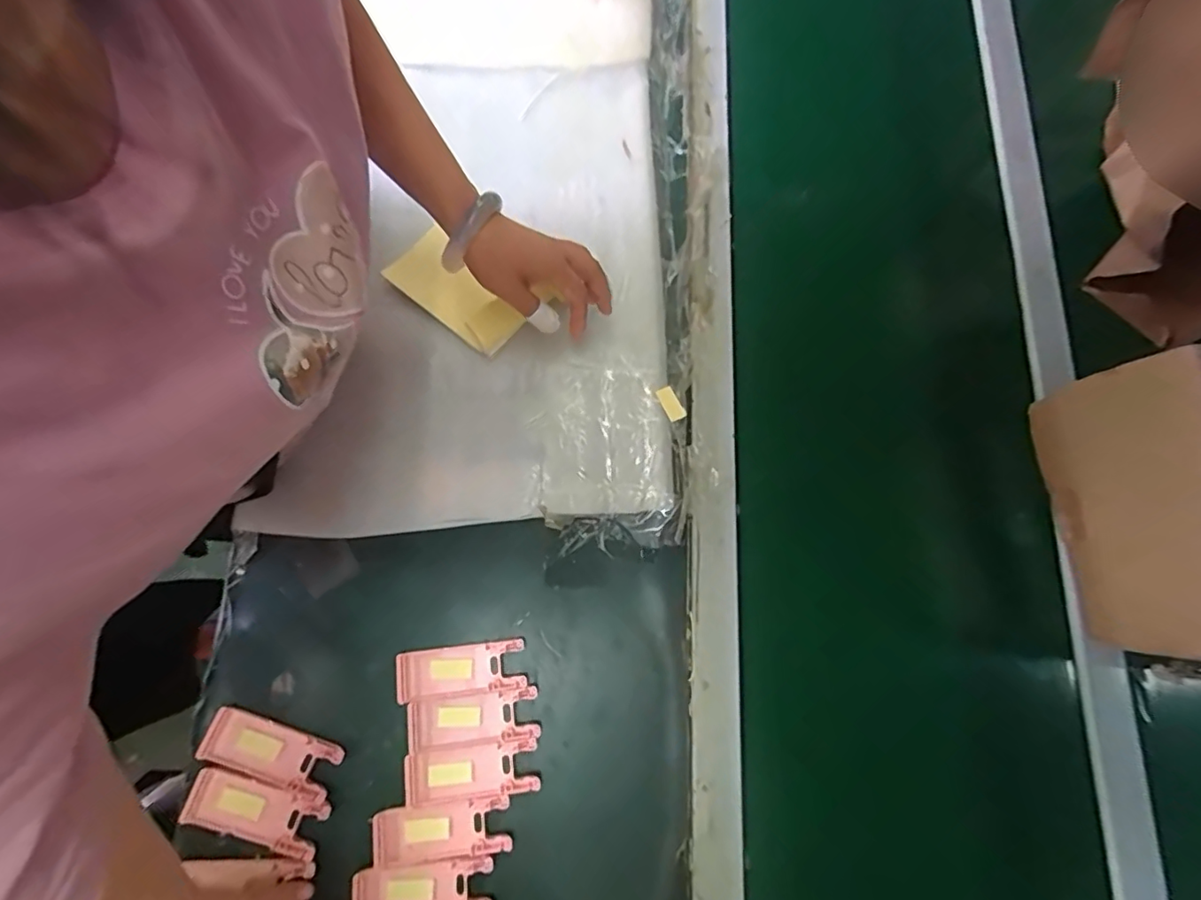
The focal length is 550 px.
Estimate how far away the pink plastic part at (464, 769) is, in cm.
44.7
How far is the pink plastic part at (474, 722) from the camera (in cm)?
45.5
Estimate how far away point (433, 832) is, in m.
0.431
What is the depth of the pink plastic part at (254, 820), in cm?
42.8
